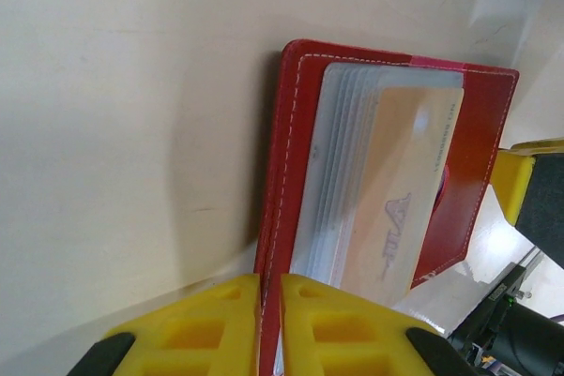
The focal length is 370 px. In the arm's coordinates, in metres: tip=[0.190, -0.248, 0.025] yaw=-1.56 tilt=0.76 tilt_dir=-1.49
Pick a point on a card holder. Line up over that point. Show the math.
Card holder: at (281, 146)
Where the gripper would land: (269, 291)
Gap right in the picture ≈ 0.005 m
Gap up in the picture ≈ 0.039 m
Picture right, in the arm's axes = (cos(yaw), sin(yaw)) = (cos(-1.56), sin(-1.56)) = (0.011, -1.000)
Picture up, in the arm's axes = (-sin(yaw), cos(yaw)) = (1.000, 0.011)
Move = gap right × picture right + gap up × picture up = 0.005 × (0.011, -1.000) + 0.039 × (1.000, 0.011) = (0.039, -0.005) m
Goal = tip + move = (0.190, -0.248) + (0.039, -0.005) = (0.229, -0.253) m
Length of the move = √(0.039² + (-0.005)²) = 0.039 m
Lined up before moving (within 0.02 m)? 0.039 ≥ 0.02, so no
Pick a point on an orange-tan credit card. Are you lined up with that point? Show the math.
Orange-tan credit card: at (395, 185)
Where the gripper would land: (269, 291)
Gap right in the picture ≈ 0.049 m
Gap up in the picture ≈ 0.015 m
Picture right, in the arm's axes = (cos(yaw), sin(yaw)) = (cos(-1.56), sin(-1.56)) = (0.011, -1.000)
Picture up, in the arm's axes = (-sin(yaw), cos(yaw)) = (1.000, 0.011)
Move = gap right × picture right + gap up × picture up = 0.049 × (0.011, -1.000) + 0.015 × (1.000, 0.011) = (0.016, -0.049) m
Goal = tip + move = (0.190, -0.248) + (0.016, -0.049) = (0.206, -0.297) m
Length of the move = √(0.016² + (-0.049)²) = 0.052 m
Lined up (within 0.02 m)? 0.052 ≥ 0.02, so no
